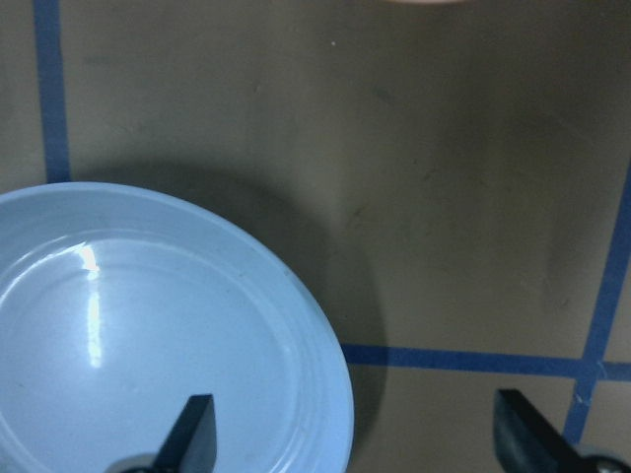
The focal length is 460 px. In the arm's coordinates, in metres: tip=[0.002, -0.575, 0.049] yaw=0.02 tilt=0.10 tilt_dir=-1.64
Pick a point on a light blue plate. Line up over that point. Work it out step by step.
Light blue plate: at (141, 304)
Where the gripper would land: (346, 361)
Gap right in the picture ≈ -0.088 m
Gap up in the picture ≈ 0.022 m
Picture right, in the arm's axes = (cos(yaw), sin(yaw)) = (cos(0.02), sin(0.02)) = (1.000, 0.020)
Picture up, in the arm's axes = (-sin(yaw), cos(yaw)) = (-0.020, 1.000)
Move = gap right × picture right + gap up × picture up = -0.088 × (1.000, 0.020) + 0.022 × (-0.020, 1.000) = (-0.088, 0.020) m
Target = tip + move = (0.002, -0.575) + (-0.088, 0.020) = (-0.086, -0.555) m
Length of the move = √((-0.088)² + 0.020²) = 0.090 m
Lined up already (within 0.02 m)? 0.090 ≥ 0.02, so no
